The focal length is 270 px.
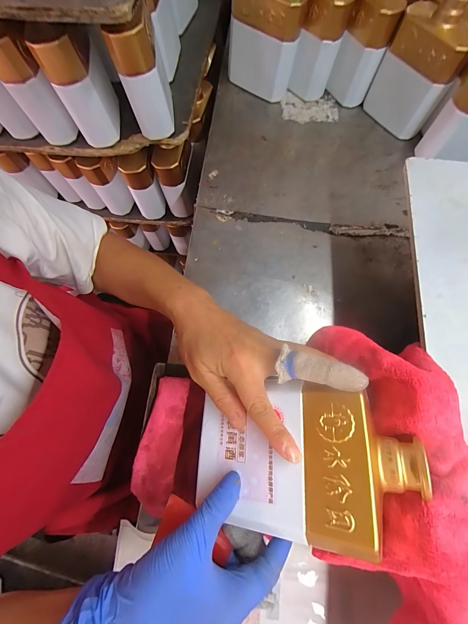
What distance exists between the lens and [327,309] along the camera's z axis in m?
0.38

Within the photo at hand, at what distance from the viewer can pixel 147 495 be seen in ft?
0.85

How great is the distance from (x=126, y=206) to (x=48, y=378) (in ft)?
1.61

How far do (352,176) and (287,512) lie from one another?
1.561ft

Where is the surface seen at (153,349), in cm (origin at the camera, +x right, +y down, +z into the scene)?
(-13.6, 6.4, 45.9)

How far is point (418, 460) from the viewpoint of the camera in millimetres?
181

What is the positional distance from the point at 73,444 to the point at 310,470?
21.9cm

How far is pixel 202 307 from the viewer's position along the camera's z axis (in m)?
0.26

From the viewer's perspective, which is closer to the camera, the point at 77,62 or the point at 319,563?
the point at 319,563

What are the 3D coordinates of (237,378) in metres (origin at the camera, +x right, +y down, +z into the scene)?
(0.003, 0.054, 0.219)

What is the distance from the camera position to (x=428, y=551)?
0.563ft

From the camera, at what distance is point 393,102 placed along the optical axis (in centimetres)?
45.5

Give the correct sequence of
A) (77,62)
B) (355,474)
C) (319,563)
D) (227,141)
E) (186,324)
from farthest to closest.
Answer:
1. (227,141)
2. (77,62)
3. (319,563)
4. (186,324)
5. (355,474)

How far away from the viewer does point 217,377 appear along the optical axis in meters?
0.23

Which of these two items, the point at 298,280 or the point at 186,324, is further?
the point at 298,280

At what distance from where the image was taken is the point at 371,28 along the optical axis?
1.322ft

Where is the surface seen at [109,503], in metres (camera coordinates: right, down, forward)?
(-0.167, 0.257, 0.364)

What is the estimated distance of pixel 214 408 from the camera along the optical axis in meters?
0.24

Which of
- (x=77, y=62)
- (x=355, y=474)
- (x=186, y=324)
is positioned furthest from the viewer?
(x=77, y=62)

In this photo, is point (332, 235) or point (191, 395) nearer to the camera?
point (191, 395)

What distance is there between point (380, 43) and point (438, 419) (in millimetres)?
549

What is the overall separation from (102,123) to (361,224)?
0.43 metres

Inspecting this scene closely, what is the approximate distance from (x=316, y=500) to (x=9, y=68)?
607mm
